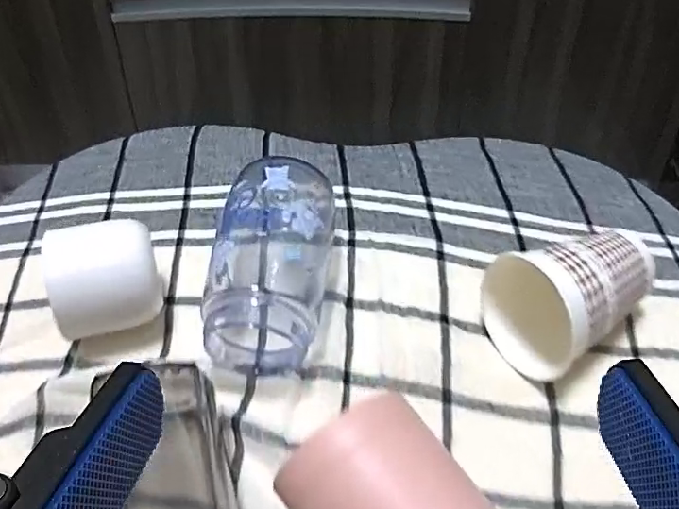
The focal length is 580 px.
If you measured straight from the pink cup seen at column 373, row 484 to the paper cup seen at column 551, row 301 with a ruler, what would you get? [inches] No need to be exact. Format: JSON Answer: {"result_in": 5}
What is the longest dimension of the paper cup seen at column 551, row 301? [inches] No need to be exact. Format: JSON Answer: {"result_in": 4}
Which is farther away in this picture, the paper cup seen at column 551, row 301 or the pink cup seen at column 373, row 484? Format: JSON Answer: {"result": "paper cup"}
What is the distance between the camera and the white cup seen at column 100, row 272? [inches] No need to be exact. Format: JSON Answer: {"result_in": 12}
